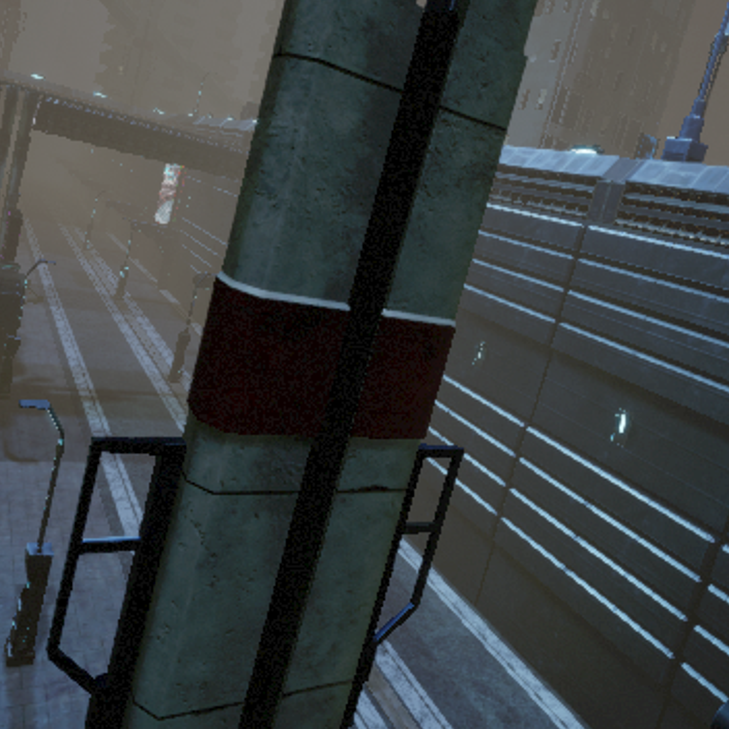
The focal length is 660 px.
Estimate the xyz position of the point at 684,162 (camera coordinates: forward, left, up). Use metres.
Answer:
(17.03, -8.51, 5.45)

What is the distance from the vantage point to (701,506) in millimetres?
15348

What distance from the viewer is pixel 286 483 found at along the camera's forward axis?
5709 mm

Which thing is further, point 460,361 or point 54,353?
point 54,353

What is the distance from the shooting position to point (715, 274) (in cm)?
1497

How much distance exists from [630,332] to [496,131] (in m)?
12.6

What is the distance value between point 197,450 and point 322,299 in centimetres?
155

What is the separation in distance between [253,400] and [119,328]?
3680cm

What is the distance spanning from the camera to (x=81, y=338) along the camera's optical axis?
35.7 meters

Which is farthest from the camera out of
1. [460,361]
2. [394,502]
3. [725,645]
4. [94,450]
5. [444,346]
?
[460,361]

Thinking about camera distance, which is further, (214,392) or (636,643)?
(636,643)

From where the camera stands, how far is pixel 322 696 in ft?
22.2

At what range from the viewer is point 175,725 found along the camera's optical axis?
6.00 m

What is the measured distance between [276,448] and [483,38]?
377 cm

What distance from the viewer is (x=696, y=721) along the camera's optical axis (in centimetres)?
1531

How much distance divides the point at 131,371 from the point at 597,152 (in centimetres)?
2368

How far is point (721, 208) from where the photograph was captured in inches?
605

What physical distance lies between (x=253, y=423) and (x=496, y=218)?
688 inches

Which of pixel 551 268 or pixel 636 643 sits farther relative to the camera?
pixel 551 268

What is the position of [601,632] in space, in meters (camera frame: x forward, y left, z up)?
(17.15, -5.78, -6.37)

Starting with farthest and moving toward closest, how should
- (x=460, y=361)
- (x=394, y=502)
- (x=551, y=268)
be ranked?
(x=460, y=361), (x=551, y=268), (x=394, y=502)

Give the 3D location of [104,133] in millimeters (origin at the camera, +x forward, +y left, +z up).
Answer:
(34453, 14043, 12600)

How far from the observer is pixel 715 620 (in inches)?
583
